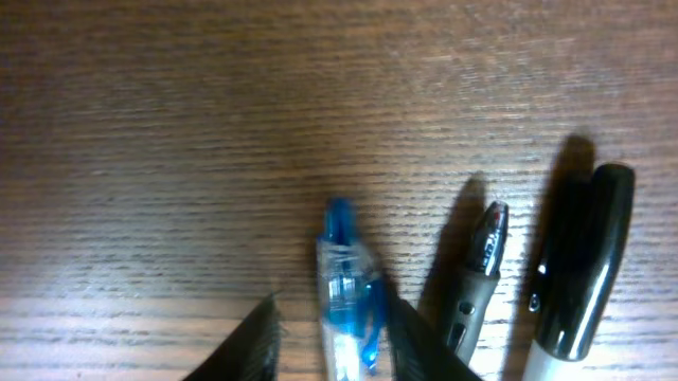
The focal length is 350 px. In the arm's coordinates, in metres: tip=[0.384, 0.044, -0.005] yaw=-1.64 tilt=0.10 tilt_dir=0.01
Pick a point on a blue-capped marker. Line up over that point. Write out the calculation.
Blue-capped marker: at (350, 276)
Going straight down, the gripper lands at: (335, 315)
Gap right in the image ≈ 0.004 m
Gap up in the image ≈ 0.015 m
Image right, in the arm's axes = (cos(yaw), sin(yaw)) = (cos(-1.64), sin(-1.64)) = (-0.069, -0.998)
Image up, in the arm's axes = (-sin(yaw), cos(yaw)) = (0.998, -0.069)
Move = gap right * image right + gap up * image up = 0.004 * (-0.069, -0.998) + 0.015 * (0.998, -0.069) = (0.015, -0.005) m
Goal = tip + move = (0.384, 0.044) + (0.015, -0.005) = (0.399, 0.039) m
Length of the move = sqrt(0.015^2 + (-0.005)^2) = 0.016 m
Lined up already (within 0.02 m)? 0.016 < 0.02, so yes
